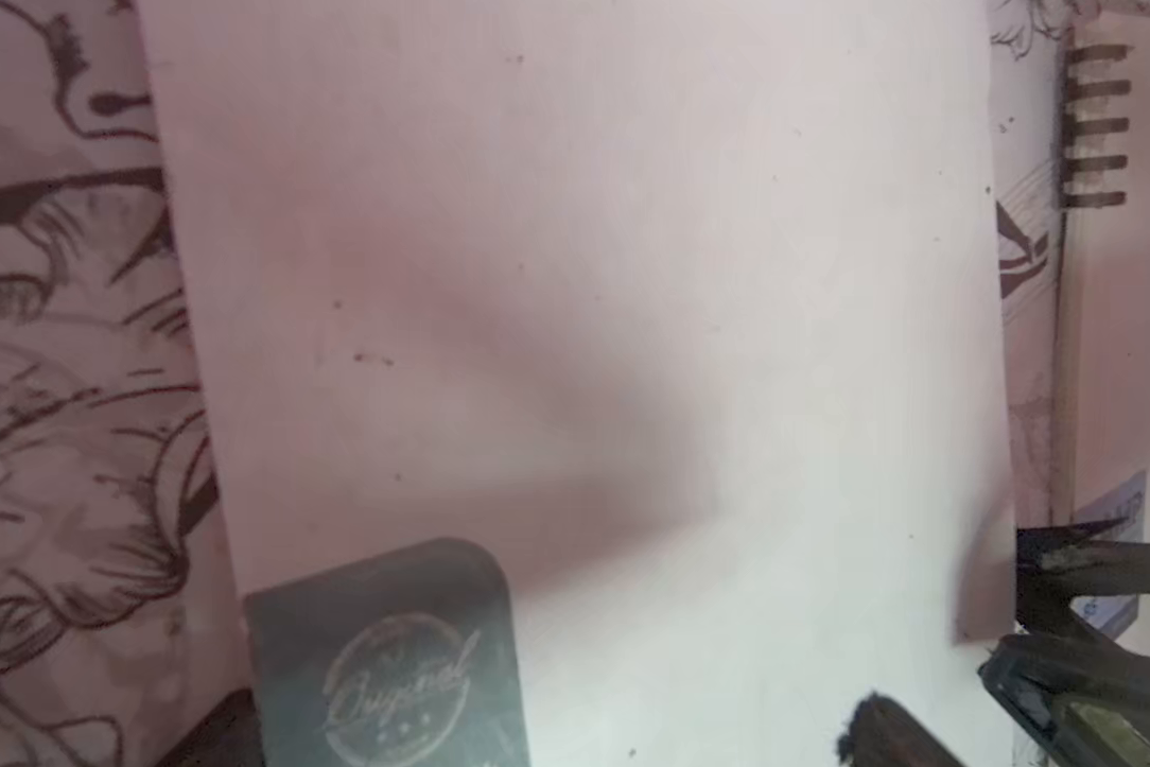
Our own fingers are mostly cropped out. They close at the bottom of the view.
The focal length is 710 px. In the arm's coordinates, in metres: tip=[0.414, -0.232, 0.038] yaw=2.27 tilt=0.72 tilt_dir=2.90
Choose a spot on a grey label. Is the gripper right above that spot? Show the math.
Grey label: pixel (397, 755)
Spot straight below the gripper: (504, 678)
Gap right in the image ≈ -0.017 m
Gap up in the image ≈ -0.006 m
Image right, in the arm's axes = (cos(yaw), sin(yaw)) = (cos(2.27), sin(2.27)) = (-0.644, 0.765)
Image up, in the arm's axes = (-sin(yaw), cos(yaw)) = (-0.765, -0.644)
Move = gap right × image right + gap up × image up = -0.017 × (-0.644, 0.765) + (-0.006) × (-0.765, -0.644) = (0.016, -0.009) m
Target = tip + move = (0.414, -0.232) + (0.016, -0.009) = (0.430, -0.241) m
Distance to move = √(0.016² + (-0.009)²) = 0.018 m
Lined up (within 0.02 m)? 0.018 < 0.02, so yes
